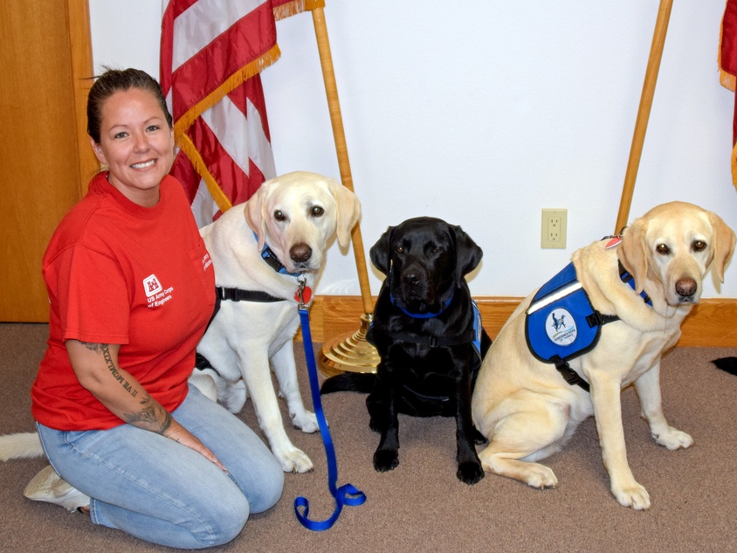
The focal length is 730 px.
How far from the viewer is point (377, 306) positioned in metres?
2.78

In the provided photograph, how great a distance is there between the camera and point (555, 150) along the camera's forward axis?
3706 mm

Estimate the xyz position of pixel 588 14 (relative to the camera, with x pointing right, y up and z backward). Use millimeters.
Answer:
(1051, 1249, -3494)

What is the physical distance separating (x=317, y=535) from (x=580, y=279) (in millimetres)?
1258

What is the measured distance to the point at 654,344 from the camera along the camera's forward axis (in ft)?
8.33

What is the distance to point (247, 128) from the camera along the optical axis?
3.52 meters

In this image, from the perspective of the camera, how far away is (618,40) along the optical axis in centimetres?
351

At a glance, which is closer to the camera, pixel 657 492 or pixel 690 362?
pixel 657 492

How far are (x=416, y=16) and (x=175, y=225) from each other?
71.7 inches

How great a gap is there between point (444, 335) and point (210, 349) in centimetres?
90

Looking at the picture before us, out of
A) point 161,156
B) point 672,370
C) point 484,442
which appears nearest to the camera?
point 161,156

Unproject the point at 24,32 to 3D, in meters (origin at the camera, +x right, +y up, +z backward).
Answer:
(-1.85, 1.31, -3.93)

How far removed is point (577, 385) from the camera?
8.73 ft

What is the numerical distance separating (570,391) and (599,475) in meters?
0.32

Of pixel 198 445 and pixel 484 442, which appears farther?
pixel 484 442

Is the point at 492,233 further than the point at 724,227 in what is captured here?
Yes

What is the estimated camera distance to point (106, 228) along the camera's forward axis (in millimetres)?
2129

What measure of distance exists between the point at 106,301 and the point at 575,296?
156 cm

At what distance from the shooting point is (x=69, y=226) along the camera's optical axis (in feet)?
6.98

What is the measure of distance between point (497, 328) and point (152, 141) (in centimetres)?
237

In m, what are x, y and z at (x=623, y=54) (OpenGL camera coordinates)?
(1.22, 1.07, -3.52)

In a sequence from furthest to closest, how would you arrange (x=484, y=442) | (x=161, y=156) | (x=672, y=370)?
(x=672, y=370)
(x=484, y=442)
(x=161, y=156)

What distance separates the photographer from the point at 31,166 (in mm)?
4143
